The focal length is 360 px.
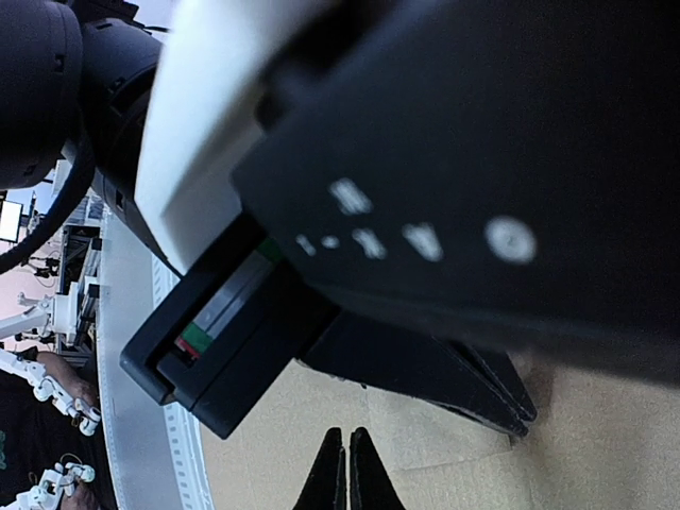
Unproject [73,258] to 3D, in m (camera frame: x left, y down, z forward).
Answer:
(2.494, 0.053, 2.744)

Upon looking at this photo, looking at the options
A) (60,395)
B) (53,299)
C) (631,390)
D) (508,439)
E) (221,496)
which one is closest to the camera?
(631,390)

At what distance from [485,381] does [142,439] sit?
441 millimetres

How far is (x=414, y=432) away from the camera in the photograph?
0.434 feet

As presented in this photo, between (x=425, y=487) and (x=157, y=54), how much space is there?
186 millimetres

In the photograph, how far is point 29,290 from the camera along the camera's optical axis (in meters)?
2.411

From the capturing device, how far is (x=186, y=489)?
0.266m

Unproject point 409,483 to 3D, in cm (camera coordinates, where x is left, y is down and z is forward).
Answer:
(-2.8, 9.6, 12.9)

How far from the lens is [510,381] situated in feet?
0.294

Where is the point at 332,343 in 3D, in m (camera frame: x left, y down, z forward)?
(0.002, 0.018, 0.069)

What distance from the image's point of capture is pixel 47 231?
0.074 meters

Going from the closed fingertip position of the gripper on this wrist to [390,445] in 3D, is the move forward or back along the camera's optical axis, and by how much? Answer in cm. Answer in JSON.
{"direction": "forward", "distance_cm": 4.5}

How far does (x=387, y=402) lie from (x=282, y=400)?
0.073 metres

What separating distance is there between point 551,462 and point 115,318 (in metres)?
0.602

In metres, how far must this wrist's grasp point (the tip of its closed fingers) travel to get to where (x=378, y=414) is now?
0.057

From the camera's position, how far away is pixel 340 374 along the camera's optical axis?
0.069 meters

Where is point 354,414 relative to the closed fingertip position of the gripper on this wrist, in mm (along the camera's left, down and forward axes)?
(-5, 21, 62)

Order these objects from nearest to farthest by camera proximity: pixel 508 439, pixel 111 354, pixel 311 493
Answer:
pixel 311 493 → pixel 508 439 → pixel 111 354

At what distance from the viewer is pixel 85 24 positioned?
0.300ft

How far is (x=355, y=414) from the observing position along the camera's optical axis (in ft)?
0.506

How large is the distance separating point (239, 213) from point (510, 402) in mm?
88

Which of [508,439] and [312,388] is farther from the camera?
[312,388]

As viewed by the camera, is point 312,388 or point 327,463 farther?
point 312,388

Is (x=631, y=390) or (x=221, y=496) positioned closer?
(x=631, y=390)

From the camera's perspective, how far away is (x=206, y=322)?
2.61 inches

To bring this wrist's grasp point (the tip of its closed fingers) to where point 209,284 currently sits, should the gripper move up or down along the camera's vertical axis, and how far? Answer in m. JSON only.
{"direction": "up", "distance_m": 0.047}
